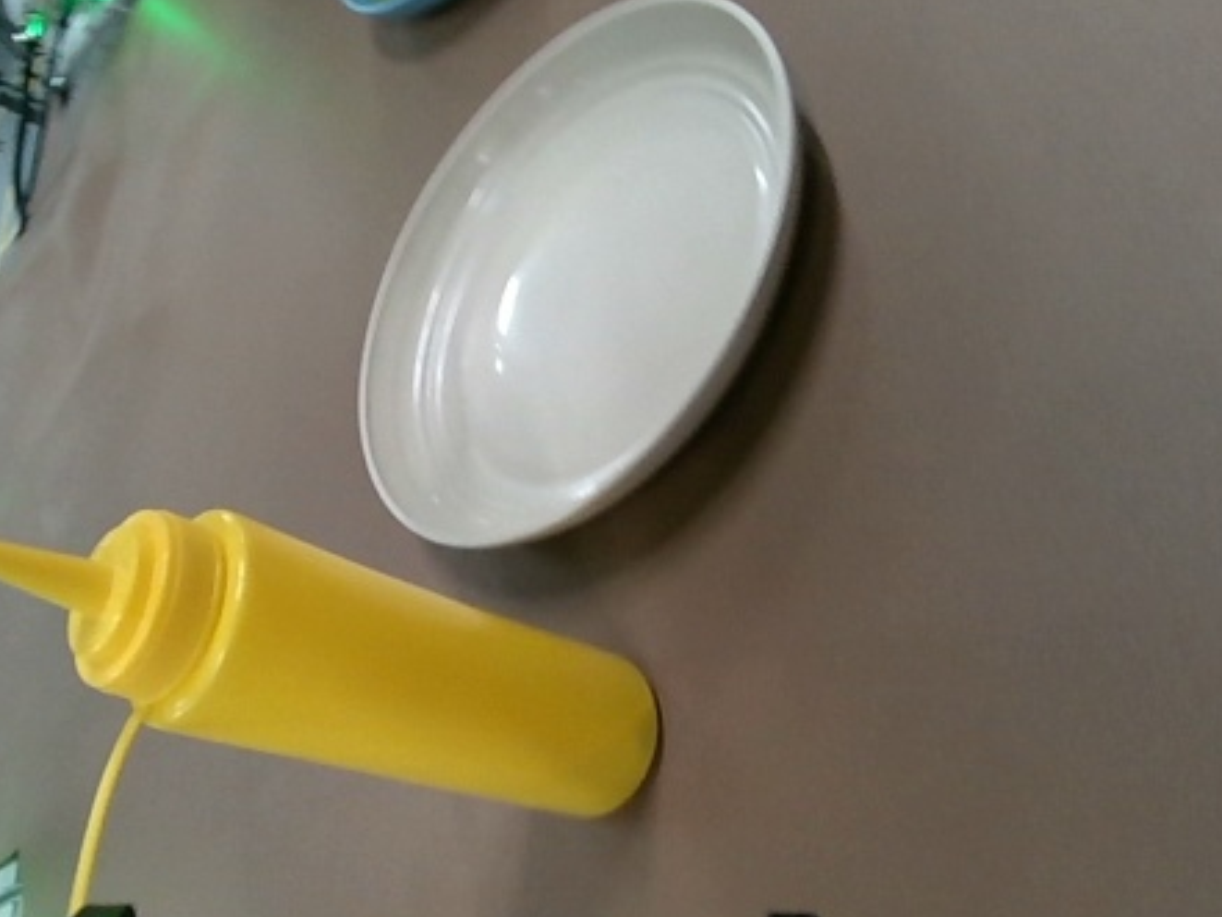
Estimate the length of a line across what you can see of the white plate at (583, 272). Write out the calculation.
Physical size ≈ 19.2 cm
Edges: (412, 529), (752, 20)
Apparent size = √((752 - 412)² + (529 - 20)²) = 612 px
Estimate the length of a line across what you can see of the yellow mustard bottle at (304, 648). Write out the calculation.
Physical size ≈ 4.4 cm
Edges: (280, 755), (326, 552)
Apparent size = √((326 - 280)² + (755 - 552)²) = 208 px
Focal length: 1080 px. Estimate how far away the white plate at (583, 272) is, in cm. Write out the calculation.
Distance = focal length × physical size / apparent size = 1080 × 19.2 / 612 = 33.9 cm
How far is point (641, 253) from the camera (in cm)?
35.6
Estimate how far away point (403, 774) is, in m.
0.25
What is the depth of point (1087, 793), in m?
0.21
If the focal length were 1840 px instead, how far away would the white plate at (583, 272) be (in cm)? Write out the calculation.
Distance = focal length × physical size / apparent size = 1840 × 19.2 / 612 = 57.7 cm
